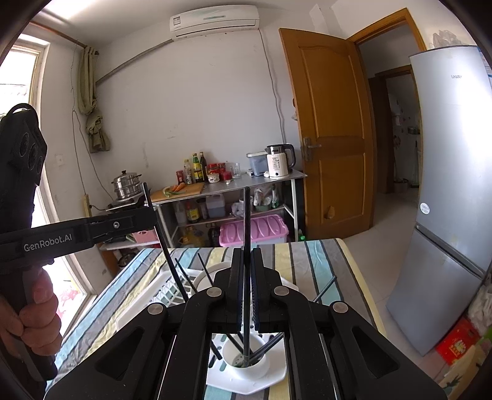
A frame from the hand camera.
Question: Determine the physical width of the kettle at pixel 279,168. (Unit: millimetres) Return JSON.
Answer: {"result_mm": 204}

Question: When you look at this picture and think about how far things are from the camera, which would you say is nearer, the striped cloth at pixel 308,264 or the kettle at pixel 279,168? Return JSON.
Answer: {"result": "striped cloth"}

